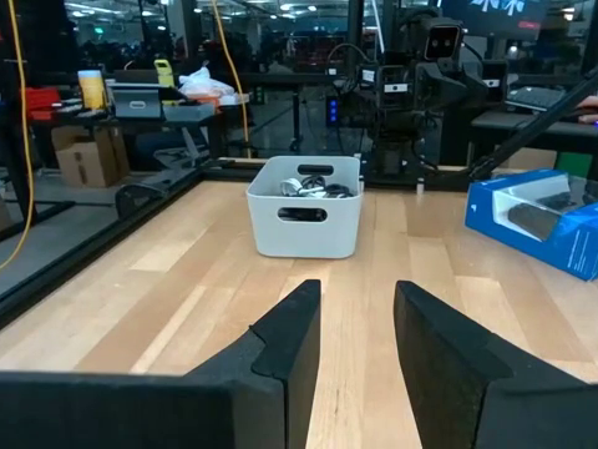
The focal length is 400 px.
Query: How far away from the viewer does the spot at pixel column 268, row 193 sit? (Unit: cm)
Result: 57.1cm.
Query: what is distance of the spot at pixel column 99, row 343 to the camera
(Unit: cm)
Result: 35.9cm.
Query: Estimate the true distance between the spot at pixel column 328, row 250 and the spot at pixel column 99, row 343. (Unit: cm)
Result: 25.7cm.
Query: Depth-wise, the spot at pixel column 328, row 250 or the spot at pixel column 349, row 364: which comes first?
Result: The spot at pixel column 349, row 364.
